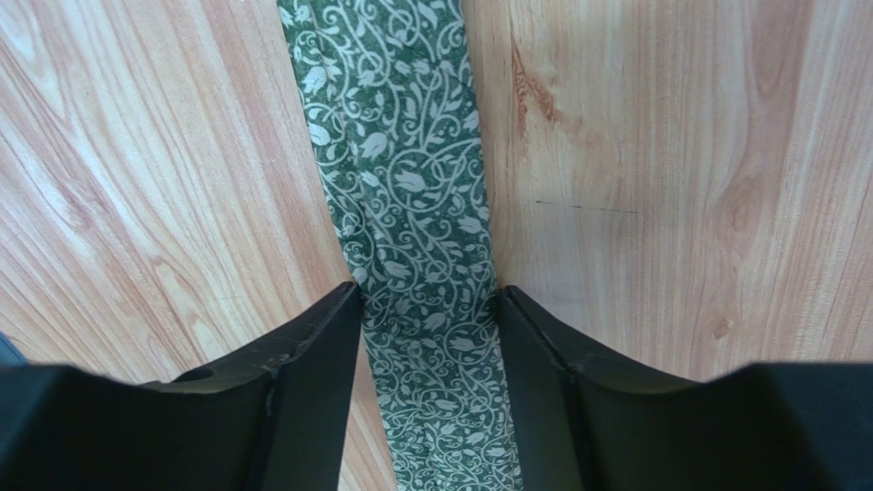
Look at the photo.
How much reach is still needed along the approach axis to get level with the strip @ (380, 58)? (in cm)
2.3
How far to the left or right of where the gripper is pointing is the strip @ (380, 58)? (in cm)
left: 1.2
